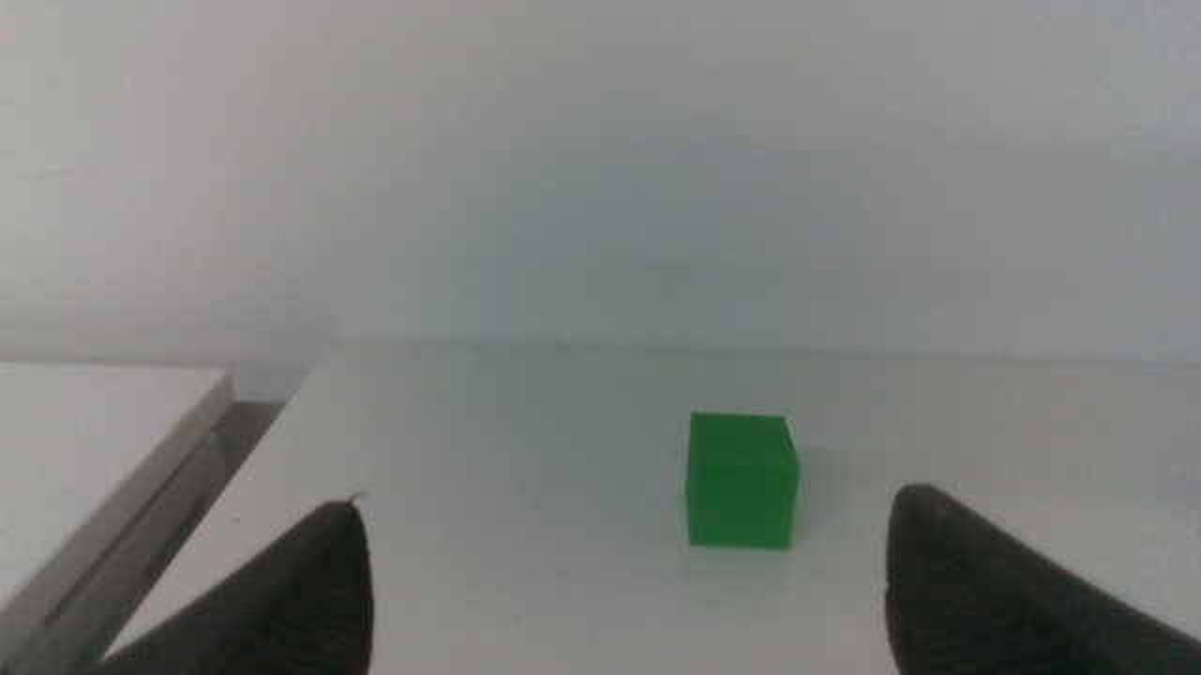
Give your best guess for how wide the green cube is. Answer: 5.3 centimeters
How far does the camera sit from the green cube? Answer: 41.7 centimeters
